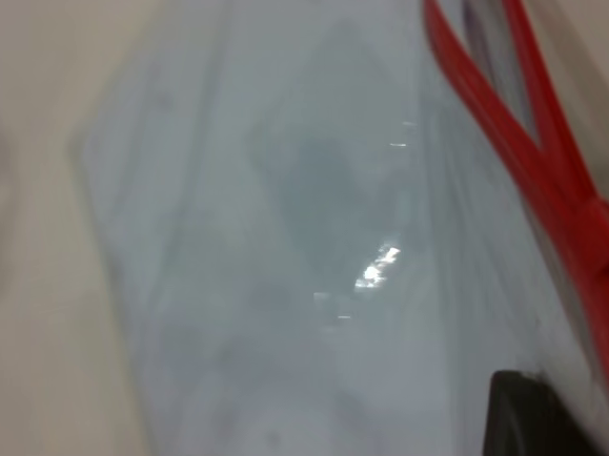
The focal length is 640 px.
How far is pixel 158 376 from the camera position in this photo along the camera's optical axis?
0.922 feet

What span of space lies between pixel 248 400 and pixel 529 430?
0.155 metres

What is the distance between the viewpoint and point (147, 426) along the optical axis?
28.0 centimetres

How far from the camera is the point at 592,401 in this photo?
11.7cm

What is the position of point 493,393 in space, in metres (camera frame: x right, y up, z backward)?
(0.035, -0.031, -0.120)

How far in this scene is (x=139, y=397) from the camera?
0.288 metres

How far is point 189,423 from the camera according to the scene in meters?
0.261

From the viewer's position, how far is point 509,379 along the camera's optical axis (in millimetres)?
118

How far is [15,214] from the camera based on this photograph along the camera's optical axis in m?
0.407

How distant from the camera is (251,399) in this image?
9.41 inches

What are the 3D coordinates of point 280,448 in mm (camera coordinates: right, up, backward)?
(-9, -78, -225)

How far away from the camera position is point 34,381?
0.360 metres

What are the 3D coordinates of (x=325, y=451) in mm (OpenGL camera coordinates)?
(7, -74, -211)

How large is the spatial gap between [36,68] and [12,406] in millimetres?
210
